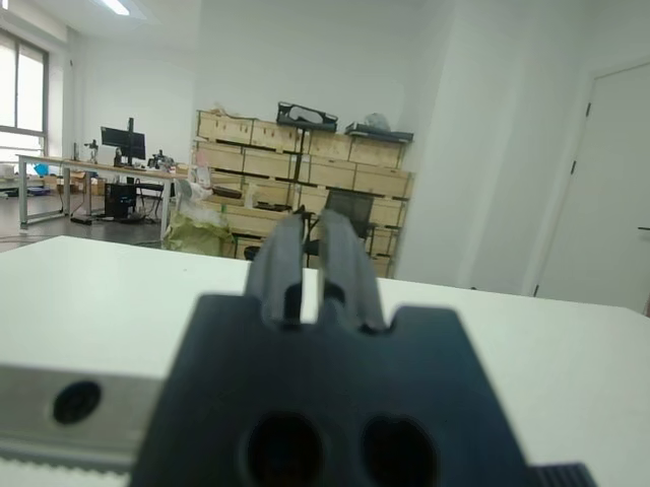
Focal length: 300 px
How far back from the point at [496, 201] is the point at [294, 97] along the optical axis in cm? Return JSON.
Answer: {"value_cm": 43}
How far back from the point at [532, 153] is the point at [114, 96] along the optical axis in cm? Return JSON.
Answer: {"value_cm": 210}
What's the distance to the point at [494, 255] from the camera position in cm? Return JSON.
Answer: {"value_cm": 247}
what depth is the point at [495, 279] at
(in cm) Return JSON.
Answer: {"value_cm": 252}
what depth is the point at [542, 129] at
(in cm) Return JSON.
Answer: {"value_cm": 228}
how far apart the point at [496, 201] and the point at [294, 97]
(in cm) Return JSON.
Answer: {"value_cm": 198}
